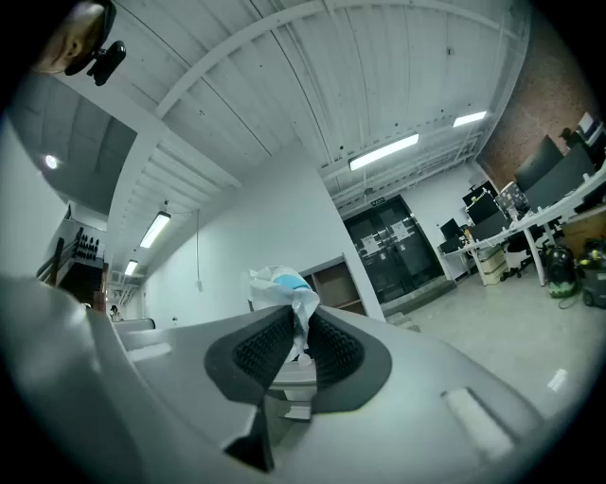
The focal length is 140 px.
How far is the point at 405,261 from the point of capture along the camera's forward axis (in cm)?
290.5

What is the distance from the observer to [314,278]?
1022 millimetres

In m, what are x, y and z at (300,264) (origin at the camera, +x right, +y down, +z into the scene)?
(-0.023, 0.192, 1.210)

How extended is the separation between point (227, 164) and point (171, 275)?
223.0cm

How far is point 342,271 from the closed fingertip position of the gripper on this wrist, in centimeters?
96.7

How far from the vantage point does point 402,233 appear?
3.04m

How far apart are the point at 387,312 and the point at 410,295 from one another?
2.133 feet

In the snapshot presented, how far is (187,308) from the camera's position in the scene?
1.68m

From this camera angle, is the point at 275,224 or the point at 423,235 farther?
the point at 423,235

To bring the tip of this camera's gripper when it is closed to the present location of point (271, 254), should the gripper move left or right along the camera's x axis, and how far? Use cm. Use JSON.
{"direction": "left", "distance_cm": 30.0}

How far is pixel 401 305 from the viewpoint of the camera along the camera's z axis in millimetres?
2716

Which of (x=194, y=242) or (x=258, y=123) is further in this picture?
(x=194, y=242)

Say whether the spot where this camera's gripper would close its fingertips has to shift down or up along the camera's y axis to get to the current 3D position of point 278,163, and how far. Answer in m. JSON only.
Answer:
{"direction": "up", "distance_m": 1.033}

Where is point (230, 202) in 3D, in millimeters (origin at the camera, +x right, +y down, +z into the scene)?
(-987, -531, 1784)

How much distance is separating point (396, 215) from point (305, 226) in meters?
3.02

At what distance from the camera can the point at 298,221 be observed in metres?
1.32

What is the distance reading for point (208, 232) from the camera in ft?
6.00

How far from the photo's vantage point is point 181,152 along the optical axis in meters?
1.25

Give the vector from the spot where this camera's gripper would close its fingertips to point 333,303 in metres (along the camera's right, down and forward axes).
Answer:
(0.229, 0.401, 0.876)

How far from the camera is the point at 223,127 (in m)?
1.21

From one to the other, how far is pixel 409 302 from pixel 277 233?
329.4 centimetres

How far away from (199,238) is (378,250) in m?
3.64

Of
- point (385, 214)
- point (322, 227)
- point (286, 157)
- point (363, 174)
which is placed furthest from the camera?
point (385, 214)

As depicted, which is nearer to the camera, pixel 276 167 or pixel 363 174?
pixel 276 167

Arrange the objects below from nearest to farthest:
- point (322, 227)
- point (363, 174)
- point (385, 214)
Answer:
point (322, 227) → point (363, 174) → point (385, 214)

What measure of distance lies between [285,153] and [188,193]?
1582 millimetres

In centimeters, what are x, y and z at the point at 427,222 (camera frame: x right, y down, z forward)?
(295.3, -45.8, 276.3)
